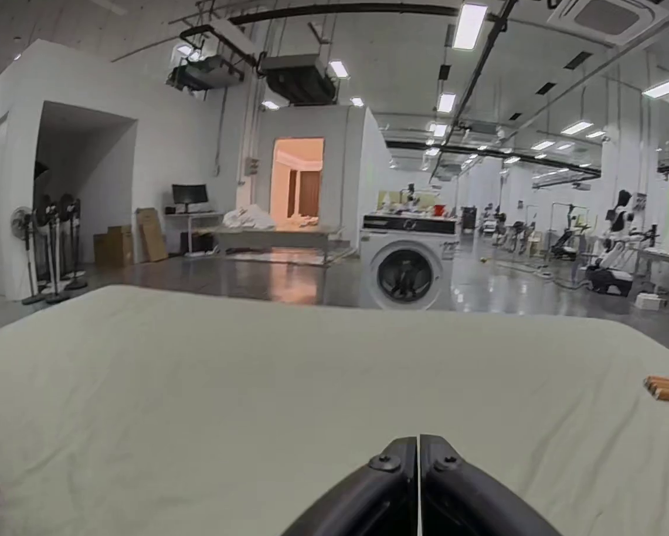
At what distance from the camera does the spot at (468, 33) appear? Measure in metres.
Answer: 3.52
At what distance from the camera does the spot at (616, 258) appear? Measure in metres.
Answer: 3.60
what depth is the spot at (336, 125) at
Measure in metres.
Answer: 6.73
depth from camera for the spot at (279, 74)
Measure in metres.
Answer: 5.47
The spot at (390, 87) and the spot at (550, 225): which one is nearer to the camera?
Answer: spot at (550, 225)
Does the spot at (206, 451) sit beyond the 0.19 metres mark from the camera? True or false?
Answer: True.
